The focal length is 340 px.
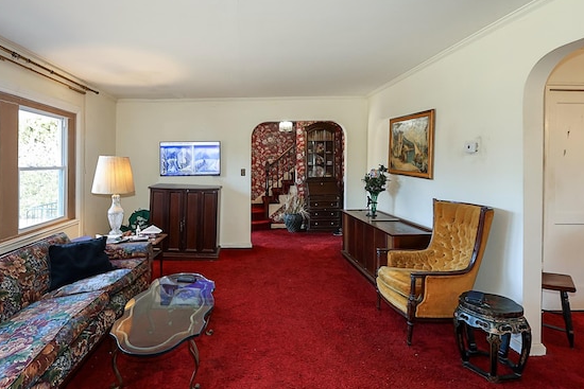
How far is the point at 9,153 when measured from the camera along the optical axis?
306 centimetres

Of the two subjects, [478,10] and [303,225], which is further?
[303,225]

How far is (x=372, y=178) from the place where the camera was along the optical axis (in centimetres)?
469

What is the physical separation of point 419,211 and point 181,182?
149 inches

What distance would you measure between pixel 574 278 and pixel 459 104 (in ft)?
6.68

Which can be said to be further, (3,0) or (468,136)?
(468,136)

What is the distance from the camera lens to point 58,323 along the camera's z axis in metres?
2.03

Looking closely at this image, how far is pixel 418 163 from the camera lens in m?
4.07

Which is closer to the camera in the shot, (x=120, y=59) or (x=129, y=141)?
(x=120, y=59)

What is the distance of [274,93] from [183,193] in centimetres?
211

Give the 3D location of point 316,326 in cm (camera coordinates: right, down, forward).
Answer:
(22, 118, 305)

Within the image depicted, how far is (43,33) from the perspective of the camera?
2.82 m

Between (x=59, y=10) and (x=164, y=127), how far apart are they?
11.0ft

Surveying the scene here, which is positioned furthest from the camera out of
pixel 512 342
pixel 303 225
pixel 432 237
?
pixel 303 225

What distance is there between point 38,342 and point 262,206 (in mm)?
6802

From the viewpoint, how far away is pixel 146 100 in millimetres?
5635

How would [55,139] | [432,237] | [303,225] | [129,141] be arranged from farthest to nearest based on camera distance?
[303,225]
[129,141]
[55,139]
[432,237]

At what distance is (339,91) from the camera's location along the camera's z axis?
210 inches

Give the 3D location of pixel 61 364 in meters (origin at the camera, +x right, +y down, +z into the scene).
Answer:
(-1.36, 1.00, 1.94)

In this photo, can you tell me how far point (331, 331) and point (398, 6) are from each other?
2605 millimetres

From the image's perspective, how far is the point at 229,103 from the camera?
5722 mm

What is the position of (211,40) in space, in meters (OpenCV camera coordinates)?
(-0.73, -1.39, 3.08)

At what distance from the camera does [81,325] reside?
2133 mm
